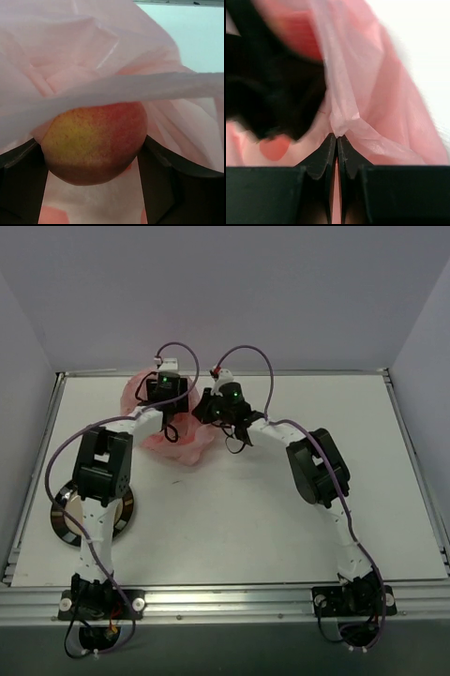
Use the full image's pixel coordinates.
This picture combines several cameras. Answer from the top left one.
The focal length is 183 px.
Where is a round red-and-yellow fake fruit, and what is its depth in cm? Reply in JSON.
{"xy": [94, 140], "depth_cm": 9.0}
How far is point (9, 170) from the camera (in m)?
0.079
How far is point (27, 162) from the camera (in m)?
0.098
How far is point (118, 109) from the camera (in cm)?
9.8
